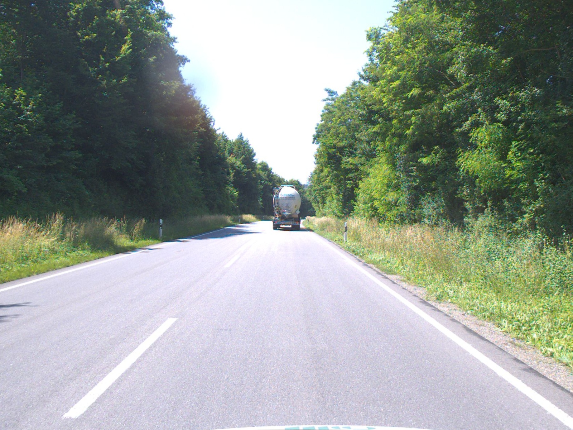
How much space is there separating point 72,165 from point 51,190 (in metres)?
8.30

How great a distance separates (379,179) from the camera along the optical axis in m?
38.0

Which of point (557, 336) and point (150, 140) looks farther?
point (150, 140)

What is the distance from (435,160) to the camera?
26106 millimetres

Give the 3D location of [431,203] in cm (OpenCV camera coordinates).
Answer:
(694, -51, 2750)

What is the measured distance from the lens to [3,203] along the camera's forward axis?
76.5 feet

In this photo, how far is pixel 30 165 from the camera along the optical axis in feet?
87.1

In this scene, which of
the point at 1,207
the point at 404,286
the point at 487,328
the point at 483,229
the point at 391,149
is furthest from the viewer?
the point at 391,149

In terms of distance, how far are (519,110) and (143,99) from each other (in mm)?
26114

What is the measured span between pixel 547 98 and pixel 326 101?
50.8m

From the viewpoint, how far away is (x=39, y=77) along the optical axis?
31605 millimetres

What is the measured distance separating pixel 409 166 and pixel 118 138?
1739 centimetres

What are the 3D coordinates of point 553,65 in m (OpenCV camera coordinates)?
(6.89, -3.66, 14.74)

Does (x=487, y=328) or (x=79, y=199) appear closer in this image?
(x=487, y=328)

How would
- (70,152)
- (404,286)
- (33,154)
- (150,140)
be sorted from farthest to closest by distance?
(150,140)
(70,152)
(33,154)
(404,286)

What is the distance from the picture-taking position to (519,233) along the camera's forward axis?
677 inches

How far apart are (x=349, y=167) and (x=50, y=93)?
2891 centimetres

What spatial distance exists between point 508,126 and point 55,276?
14239 mm

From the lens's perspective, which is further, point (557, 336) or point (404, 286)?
point (404, 286)

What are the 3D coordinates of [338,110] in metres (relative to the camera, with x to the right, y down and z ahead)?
(5.27, -10.15, 58.65)

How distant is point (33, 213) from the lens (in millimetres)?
24559

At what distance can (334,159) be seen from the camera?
190 ft

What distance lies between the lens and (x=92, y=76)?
109 ft
